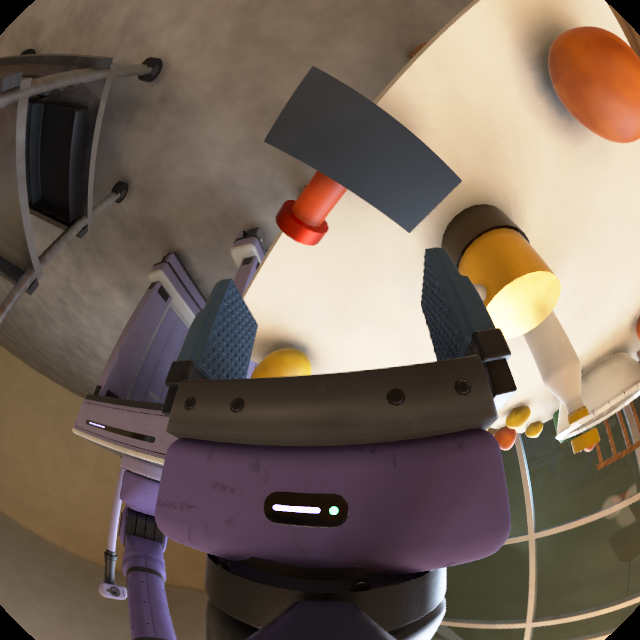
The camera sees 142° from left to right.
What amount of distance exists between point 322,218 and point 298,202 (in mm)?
23

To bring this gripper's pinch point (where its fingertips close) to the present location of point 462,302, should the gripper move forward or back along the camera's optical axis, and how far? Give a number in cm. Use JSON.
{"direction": "back", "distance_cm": 4.8}

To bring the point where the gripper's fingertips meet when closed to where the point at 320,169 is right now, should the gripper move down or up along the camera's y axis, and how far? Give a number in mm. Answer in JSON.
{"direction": "up", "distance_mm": 72}

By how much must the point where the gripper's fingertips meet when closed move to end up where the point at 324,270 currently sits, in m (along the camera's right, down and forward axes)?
(0.000, -0.048, 0.196)

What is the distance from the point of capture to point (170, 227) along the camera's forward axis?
1.027 meters

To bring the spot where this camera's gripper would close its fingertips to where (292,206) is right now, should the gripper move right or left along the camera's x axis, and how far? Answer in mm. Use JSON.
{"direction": "left", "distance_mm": 28}

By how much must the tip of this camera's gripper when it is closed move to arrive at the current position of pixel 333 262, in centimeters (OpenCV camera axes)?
(1.1, -5.7, 18.6)

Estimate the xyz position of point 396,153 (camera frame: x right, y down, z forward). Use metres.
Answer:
(0.043, -0.095, 0.121)

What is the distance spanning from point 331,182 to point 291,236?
0.173ft

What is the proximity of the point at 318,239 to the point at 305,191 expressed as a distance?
0.041 metres

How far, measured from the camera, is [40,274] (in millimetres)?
471

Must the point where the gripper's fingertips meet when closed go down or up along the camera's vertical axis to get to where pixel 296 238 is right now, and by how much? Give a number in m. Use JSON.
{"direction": "up", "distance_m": 0.049}

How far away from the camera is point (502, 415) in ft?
2.618

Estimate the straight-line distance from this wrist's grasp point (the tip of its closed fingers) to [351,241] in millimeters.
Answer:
182

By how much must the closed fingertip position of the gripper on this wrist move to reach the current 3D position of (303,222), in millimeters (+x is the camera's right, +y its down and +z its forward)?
(-18, -61, 61)

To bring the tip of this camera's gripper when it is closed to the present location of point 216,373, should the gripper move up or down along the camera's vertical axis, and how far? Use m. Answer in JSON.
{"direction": "down", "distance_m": 0.037}

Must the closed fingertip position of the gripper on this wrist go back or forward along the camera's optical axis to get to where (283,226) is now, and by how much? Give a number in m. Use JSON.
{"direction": "forward", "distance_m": 0.062}

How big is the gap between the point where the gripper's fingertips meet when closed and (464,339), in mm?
73

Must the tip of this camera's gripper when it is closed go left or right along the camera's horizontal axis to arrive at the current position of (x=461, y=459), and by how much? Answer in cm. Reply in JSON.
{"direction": "right", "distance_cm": 2.6}

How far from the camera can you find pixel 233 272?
4.067ft
